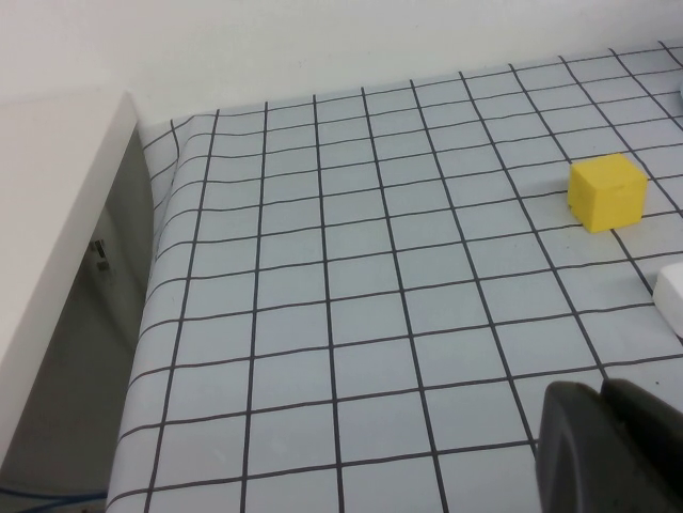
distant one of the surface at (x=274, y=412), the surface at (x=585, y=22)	The surface at (x=585, y=22)
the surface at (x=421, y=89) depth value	69.5 cm
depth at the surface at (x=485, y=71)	70.8 cm
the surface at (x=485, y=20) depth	67.8 cm
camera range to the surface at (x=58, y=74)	68.4 cm
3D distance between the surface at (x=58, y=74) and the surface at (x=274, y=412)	48.9 cm
